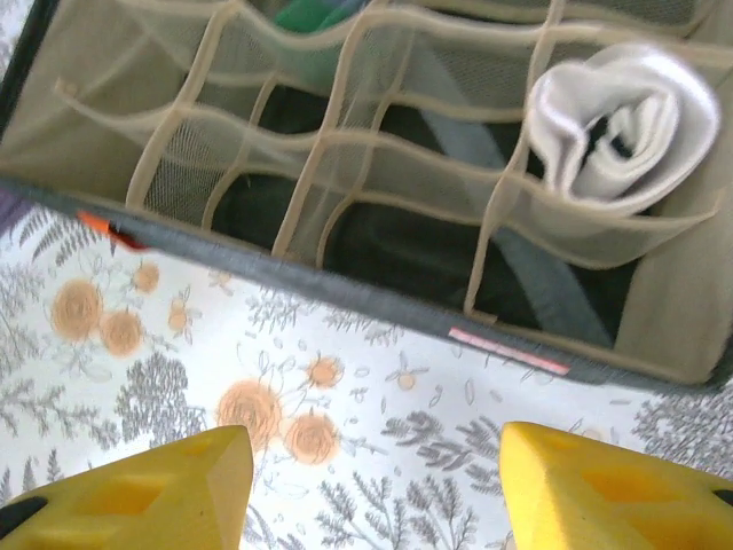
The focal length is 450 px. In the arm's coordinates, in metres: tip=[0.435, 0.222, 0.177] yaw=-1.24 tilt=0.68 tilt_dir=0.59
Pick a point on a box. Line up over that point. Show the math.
Box: pixel (378, 300)
Going straight down, the gripper lands at: (431, 398)
Offset right in the picture ≈ -0.010 m
Offset up in the picture ≈ 0.041 m
Picture right, in the arm's axes = (cos(yaw), sin(yaw)) = (cos(-1.24), sin(-1.24)) = (0.325, -0.946)
Picture up, in the arm's axes = (-sin(yaw), cos(yaw)) = (0.946, 0.325)
Move = offset right * picture right + offset up * picture up = -0.010 * (0.325, -0.946) + 0.041 * (0.946, 0.325) = (0.036, 0.023) m
Target = tip + move = (0.435, 0.222) + (0.036, 0.023) = (0.471, 0.245) m
Length of the move = sqrt(0.036^2 + 0.023^2) = 0.043 m
Lined up already (within 0.02 m)? 0.043 >= 0.02, so no
